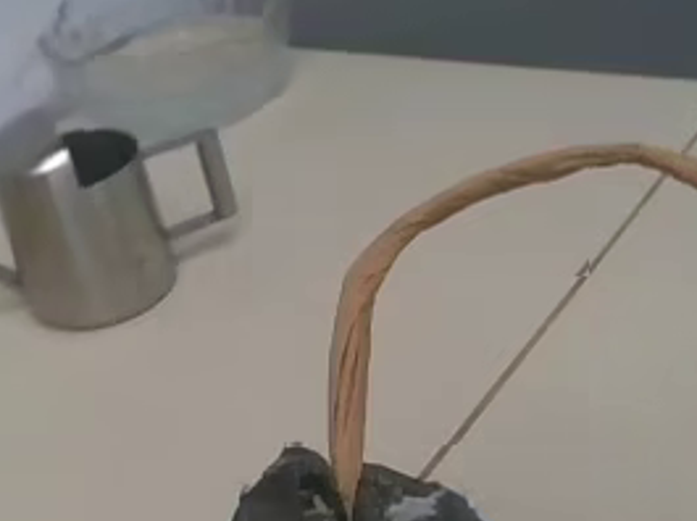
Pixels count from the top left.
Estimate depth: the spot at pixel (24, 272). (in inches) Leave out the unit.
19.6
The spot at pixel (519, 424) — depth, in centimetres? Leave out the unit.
39.5
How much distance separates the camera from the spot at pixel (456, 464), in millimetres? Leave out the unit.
379
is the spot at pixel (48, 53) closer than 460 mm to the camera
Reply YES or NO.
NO.
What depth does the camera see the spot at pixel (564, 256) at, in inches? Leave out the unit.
19.5
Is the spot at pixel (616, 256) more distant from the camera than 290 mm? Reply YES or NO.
YES.
